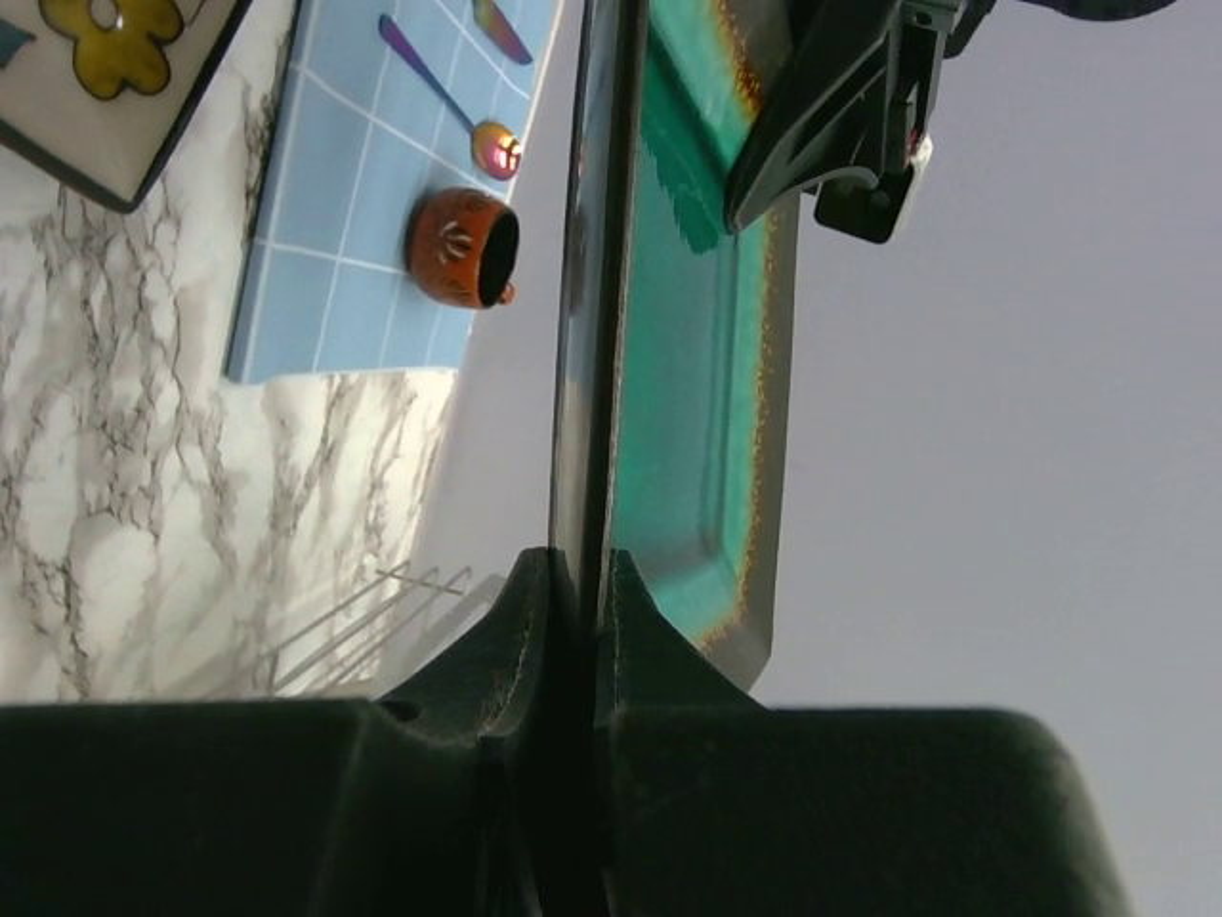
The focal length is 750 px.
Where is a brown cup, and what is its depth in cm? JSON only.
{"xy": [464, 234], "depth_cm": 49.3}
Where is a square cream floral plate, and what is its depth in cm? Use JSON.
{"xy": [104, 77], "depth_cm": 24.7}
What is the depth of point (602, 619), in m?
0.103
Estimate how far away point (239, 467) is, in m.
0.416
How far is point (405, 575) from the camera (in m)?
0.733
